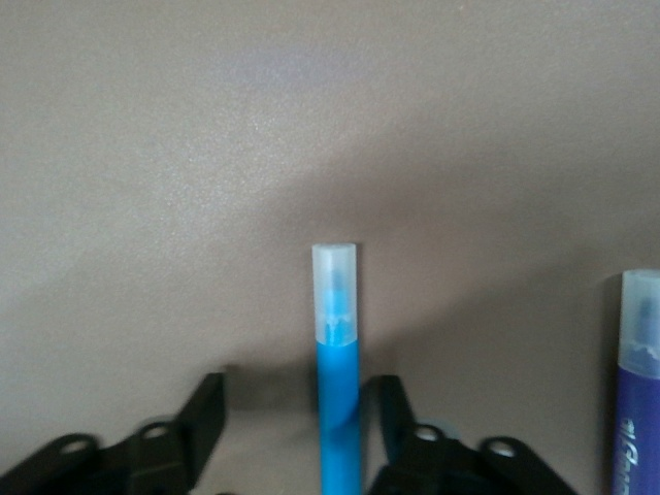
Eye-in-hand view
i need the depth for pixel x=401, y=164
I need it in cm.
14.3 cm
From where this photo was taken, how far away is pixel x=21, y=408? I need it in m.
0.170 m
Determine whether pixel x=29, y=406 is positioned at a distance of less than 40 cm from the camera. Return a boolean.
true
